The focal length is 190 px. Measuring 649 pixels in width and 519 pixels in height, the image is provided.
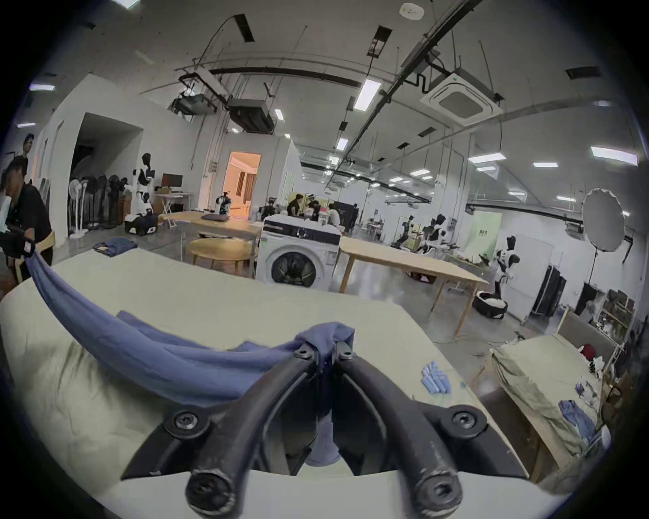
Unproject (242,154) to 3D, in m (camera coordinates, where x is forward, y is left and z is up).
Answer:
(5.631, 2.822, 3.631)

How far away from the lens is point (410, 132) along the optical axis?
6.48m

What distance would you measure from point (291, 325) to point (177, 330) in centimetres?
40.2

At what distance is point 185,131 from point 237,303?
6.48m

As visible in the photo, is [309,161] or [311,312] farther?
[309,161]

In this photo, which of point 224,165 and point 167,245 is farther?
point 224,165

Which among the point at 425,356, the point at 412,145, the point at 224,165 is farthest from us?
the point at 412,145

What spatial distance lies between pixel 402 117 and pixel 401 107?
2.285ft

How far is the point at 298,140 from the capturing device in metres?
7.75

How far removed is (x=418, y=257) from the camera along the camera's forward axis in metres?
2.00

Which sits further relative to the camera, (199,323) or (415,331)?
(415,331)

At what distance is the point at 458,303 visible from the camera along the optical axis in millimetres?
3054

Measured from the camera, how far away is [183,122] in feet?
12.24

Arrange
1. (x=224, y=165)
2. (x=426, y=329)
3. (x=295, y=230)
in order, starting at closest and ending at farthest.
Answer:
(x=295, y=230)
(x=426, y=329)
(x=224, y=165)

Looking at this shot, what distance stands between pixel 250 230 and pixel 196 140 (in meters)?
5.77

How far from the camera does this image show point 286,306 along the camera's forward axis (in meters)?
0.81

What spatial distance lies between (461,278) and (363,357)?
61.54 inches

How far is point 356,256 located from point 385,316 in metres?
0.61

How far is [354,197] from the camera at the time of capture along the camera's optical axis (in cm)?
793.2

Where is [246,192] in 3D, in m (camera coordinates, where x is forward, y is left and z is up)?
(6.349, 2.813, 2.423)

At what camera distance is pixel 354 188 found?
785.2 centimetres

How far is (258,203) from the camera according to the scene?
5912 millimetres

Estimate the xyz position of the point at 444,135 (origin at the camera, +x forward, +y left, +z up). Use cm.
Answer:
(532.3, -452.9, 467.1)
